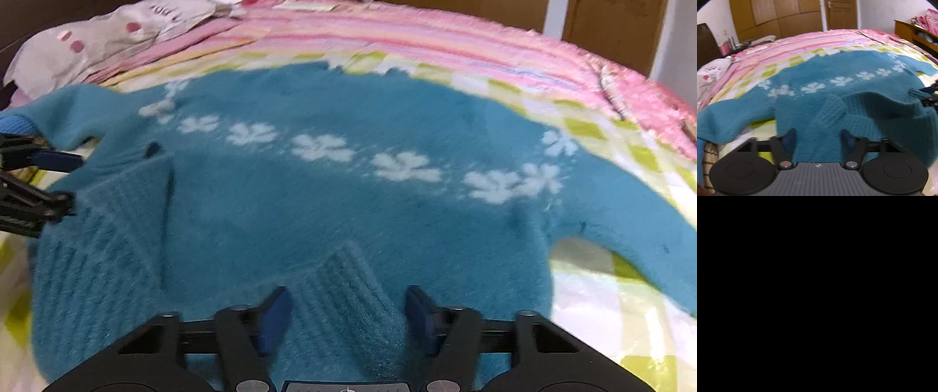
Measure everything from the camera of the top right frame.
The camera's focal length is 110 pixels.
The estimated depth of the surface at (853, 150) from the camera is 0.076 m.
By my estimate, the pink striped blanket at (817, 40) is 0.673 m from the camera.
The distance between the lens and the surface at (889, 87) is 0.230 m.
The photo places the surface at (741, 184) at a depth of 0.035 m.
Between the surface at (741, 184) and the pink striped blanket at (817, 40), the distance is 0.793 m.
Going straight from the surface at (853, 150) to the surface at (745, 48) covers 1.471 m.
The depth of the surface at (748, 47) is 1.037 m.
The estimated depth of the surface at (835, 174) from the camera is 0.052 m.
